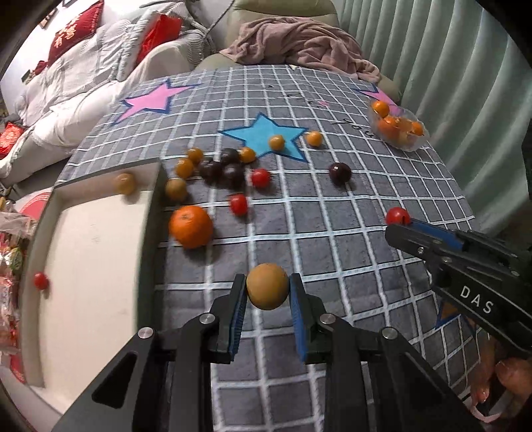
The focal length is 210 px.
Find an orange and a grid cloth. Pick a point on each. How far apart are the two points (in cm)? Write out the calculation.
Orange: at (191, 224), depth ≈ 16.0 cm
Grid cloth: at (324, 231), depth ≈ 19.7 cm
Gap in the image plane ≈ 11.8 cm
Depth gap = 19.7 − 16.0 = 3.7 cm
Total distance = √(gap in the image plane² + depth gap²) = √(11.8² + 3.7²) = 12.4 cm
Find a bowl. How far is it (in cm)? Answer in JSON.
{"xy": [394, 129], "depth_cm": 25.0}
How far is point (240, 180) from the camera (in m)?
0.211
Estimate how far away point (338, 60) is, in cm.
63.5
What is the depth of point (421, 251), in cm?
10.6
